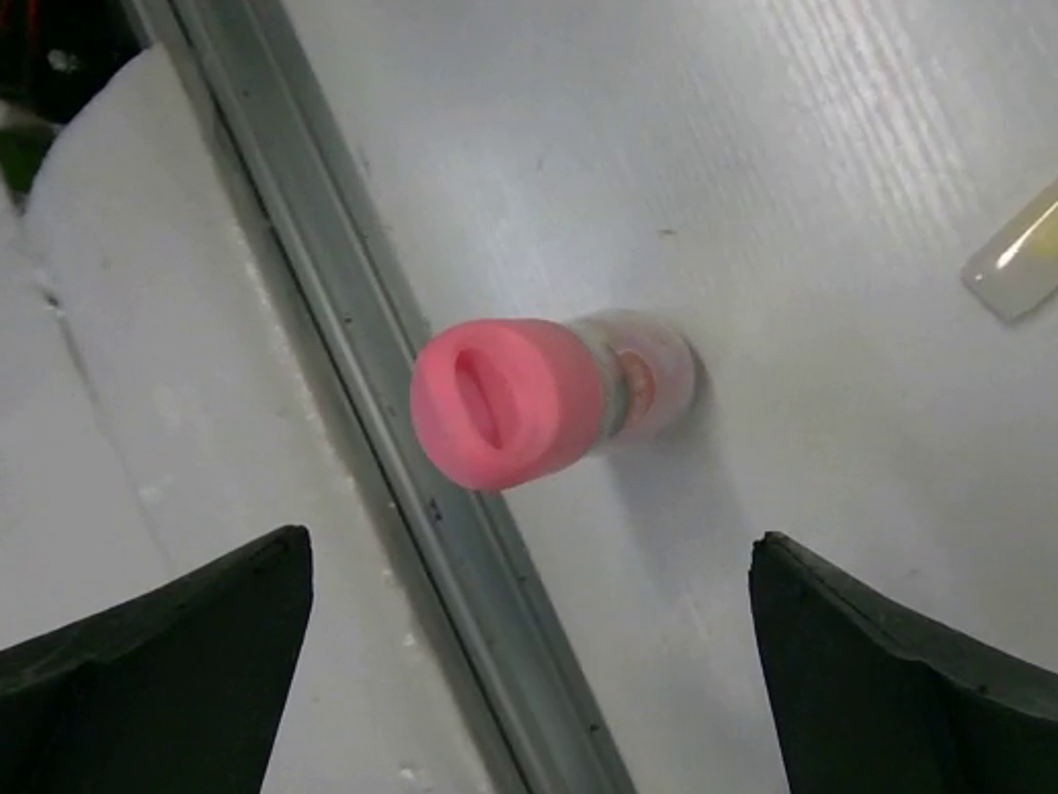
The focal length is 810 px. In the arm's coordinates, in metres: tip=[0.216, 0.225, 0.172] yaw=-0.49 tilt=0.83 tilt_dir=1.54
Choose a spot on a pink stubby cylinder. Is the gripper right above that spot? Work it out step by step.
Pink stubby cylinder: at (511, 397)
Spot straight below the gripper: (738, 440)
Offset right in the image ≈ -0.022 m
Offset up in the image ≈ 0.024 m
Image right, in the arm's axes = (cos(yaw), sin(yaw)) = (cos(-0.49), sin(-0.49)) = (0.882, -0.471)
Image up, in the arm's axes = (-sin(yaw), cos(yaw)) = (0.471, 0.882)
Move = offset right × image right + offset up × image up = -0.022 × (0.882, -0.471) + 0.024 × (0.471, 0.882) = (-0.008, 0.032) m
New position = tip + move = (0.216, 0.225) + (-0.008, 0.032) = (0.208, 0.257) m
Length of the move = √((-0.008)² + 0.032²) = 0.033 m
Lined up (within 0.02 m)? 0.033 ≥ 0.02, so no
